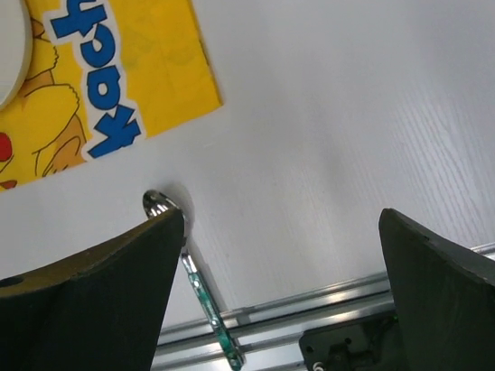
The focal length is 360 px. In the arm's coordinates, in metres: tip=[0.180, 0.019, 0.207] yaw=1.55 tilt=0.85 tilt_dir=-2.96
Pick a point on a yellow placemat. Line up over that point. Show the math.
Yellow placemat: pixel (119, 74)
Where the gripper would land: (328, 177)
Error right in the image: about -0.224 m
Error up in the image: about 0.105 m
Image right, in the arm's axes = (cos(yaw), sin(yaw)) = (cos(1.55), sin(1.55)) = (0.021, 1.000)
Image up, in the arm's axes = (-sin(yaw), cos(yaw)) = (-1.000, 0.021)
Move = error right * image right + error up * image up = -0.224 * (0.021, 1.000) + 0.105 * (-1.000, 0.021) = (-0.110, -0.222) m
Target = tip + move = (0.180, 0.019) + (-0.110, -0.222) = (0.070, -0.203) m
Distance to move = sqrt((-0.110)^2 + (-0.222)^2) = 0.248 m
Lined up before the move (within 0.02 m)? 0.248 >= 0.02, so no
